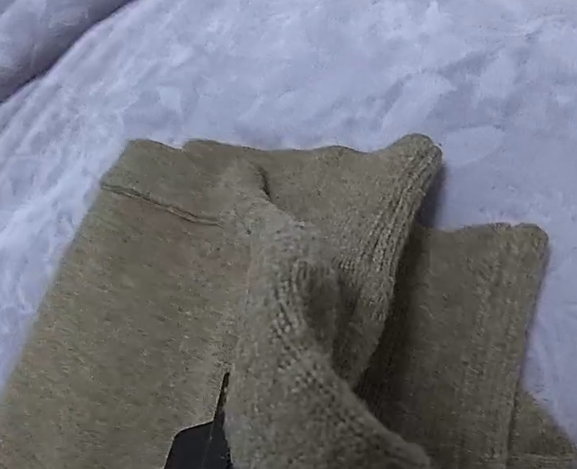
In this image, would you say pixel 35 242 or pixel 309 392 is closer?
pixel 309 392

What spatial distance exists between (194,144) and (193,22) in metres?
0.155

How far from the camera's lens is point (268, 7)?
0.298 m

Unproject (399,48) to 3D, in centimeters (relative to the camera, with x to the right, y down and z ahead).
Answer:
(5.2, -8.8, 21.8)

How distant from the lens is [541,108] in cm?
16.2

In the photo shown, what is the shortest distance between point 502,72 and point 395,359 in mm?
121

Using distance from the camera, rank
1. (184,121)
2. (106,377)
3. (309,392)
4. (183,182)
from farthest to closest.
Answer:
1. (184,121)
2. (183,182)
3. (106,377)
4. (309,392)

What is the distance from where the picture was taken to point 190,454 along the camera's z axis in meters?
0.088

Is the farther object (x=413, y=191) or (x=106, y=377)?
(x=106, y=377)

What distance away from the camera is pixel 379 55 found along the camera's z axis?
8.82 inches

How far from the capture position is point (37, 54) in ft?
1.449

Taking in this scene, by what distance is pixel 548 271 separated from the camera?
14.3cm

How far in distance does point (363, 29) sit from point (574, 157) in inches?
5.33

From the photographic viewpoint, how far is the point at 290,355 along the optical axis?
79mm

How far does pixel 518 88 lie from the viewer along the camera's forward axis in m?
0.171

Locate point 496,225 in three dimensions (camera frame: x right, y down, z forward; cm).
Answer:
(6.8, -0.4, 15.2)

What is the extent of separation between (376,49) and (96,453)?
0.710ft

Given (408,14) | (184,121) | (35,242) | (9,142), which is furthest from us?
(9,142)

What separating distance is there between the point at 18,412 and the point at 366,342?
154 mm

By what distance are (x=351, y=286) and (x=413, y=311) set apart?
2.7cm

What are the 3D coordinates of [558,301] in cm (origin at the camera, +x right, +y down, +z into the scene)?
(8.5, 2.0, 13.7)

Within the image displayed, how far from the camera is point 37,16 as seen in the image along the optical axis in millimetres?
428
